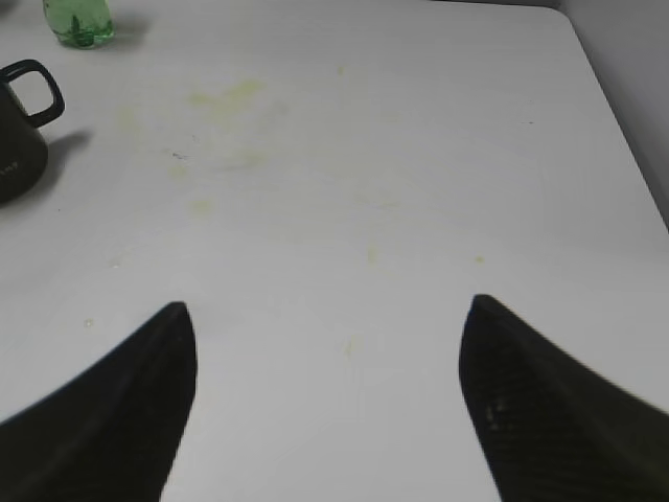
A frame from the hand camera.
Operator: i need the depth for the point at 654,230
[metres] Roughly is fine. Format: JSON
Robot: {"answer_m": 0.41}
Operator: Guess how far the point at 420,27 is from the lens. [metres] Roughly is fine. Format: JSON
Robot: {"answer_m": 0.59}
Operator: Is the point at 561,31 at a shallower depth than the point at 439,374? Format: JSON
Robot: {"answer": false}
